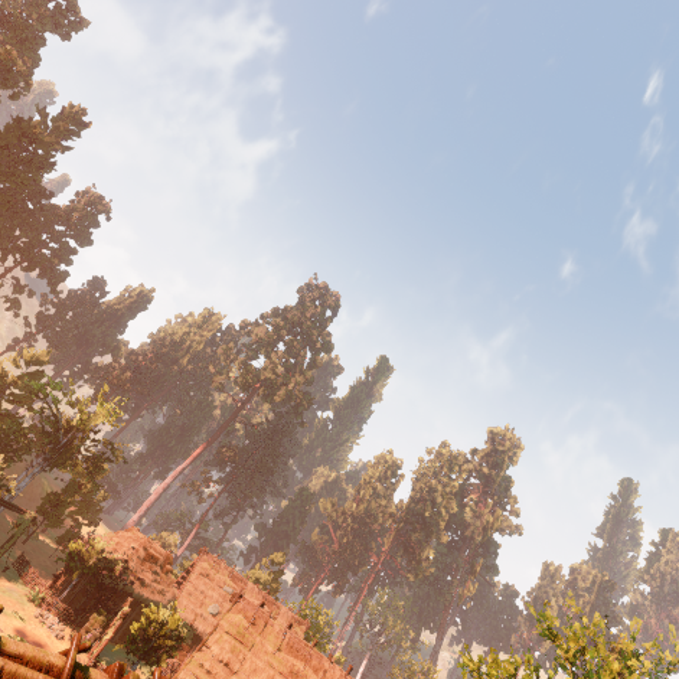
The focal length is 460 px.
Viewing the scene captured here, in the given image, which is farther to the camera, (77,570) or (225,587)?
(225,587)

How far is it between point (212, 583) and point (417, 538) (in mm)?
46022

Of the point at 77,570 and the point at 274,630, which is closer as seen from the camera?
the point at 274,630

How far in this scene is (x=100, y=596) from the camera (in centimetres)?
3354

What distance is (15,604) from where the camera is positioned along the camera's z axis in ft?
101

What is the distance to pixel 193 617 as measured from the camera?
130ft

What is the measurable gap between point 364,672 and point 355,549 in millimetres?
20897

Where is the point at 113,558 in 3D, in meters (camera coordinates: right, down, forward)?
(-16.36, 15.96, 35.25)

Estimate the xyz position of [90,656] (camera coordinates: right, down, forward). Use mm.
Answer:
(-14172, 18167, 27954)

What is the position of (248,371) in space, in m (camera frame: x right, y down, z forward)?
(-14.08, 4.94, 74.39)

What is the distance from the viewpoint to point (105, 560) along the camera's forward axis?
112ft

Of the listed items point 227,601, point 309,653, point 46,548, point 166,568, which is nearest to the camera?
point 309,653

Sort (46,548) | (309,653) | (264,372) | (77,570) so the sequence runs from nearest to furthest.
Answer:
(309,653) < (77,570) < (46,548) < (264,372)

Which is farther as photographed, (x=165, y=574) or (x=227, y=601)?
(x=227, y=601)

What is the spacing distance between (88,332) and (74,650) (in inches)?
3128

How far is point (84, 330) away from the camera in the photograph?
248 ft

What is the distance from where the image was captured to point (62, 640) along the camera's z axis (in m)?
30.5

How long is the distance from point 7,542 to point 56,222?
1761 inches

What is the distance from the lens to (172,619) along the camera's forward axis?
2797 cm

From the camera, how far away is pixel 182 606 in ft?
130

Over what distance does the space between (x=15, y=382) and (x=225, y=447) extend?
31769mm

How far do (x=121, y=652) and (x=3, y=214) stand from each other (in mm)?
51437

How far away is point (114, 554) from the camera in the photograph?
37323 mm
